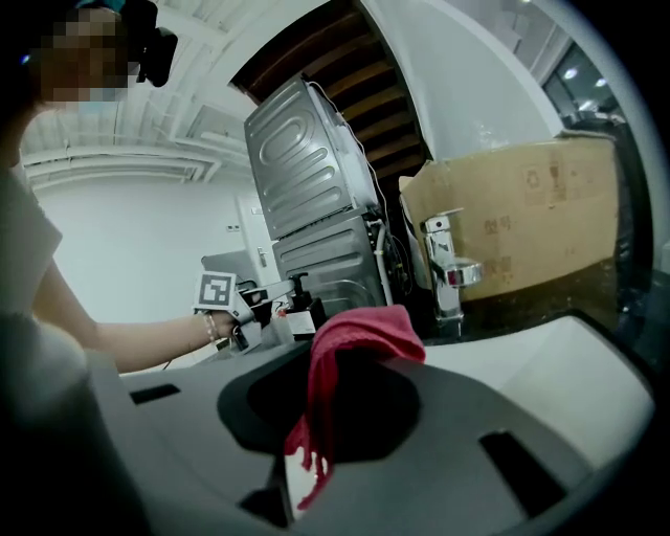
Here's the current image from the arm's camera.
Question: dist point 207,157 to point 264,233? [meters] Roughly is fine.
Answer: roughly 1.43 m

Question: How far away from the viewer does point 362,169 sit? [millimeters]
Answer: roughly 608 mm

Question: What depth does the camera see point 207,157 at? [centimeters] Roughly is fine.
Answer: roughly 140 cm

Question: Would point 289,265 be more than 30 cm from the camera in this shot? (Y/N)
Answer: Y

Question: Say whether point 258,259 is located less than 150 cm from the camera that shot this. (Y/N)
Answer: N

